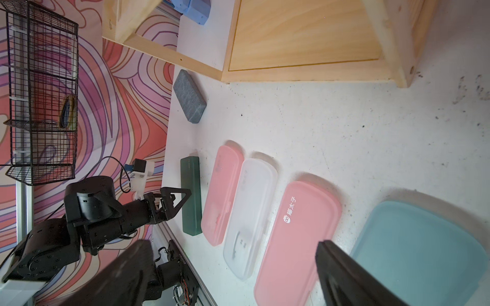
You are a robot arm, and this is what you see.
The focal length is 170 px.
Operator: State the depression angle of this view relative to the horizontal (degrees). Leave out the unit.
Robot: 45
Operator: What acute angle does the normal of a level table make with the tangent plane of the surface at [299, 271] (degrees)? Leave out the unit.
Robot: 88
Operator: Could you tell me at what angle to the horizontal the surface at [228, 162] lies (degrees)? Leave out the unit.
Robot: 2
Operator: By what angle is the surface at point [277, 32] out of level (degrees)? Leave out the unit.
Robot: 1
